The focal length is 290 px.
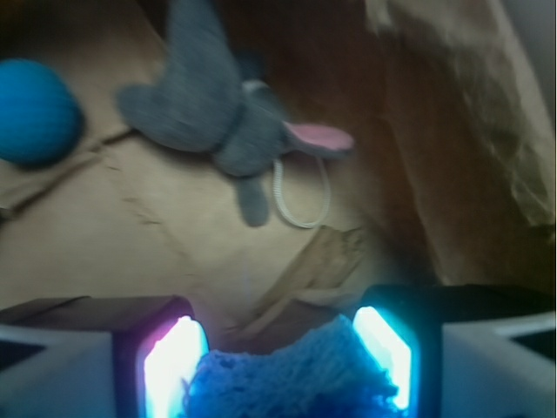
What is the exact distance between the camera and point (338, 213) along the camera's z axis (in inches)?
5.85

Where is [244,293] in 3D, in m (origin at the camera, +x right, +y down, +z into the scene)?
(-0.010, 0.040, 0.141)

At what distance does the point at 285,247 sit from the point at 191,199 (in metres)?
0.05

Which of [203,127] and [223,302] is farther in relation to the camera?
[223,302]

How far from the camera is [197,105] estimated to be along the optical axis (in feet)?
0.32

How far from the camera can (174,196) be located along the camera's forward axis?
0.452ft

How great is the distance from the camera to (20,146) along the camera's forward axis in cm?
10.1

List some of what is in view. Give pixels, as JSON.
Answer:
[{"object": "blue sponge", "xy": [287, 374]}]

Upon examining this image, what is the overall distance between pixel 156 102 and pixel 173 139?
0.047 feet

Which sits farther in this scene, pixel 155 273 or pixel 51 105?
pixel 155 273

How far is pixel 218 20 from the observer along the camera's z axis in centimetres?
9.2

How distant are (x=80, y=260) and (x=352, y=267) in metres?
0.13

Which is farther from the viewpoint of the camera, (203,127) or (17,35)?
(17,35)

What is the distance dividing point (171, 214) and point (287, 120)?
0.228 ft

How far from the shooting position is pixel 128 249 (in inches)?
5.25

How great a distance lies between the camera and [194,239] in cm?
13.9

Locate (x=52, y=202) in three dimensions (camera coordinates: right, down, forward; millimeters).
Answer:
(-99, -5, 128)

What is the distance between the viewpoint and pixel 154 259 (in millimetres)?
135
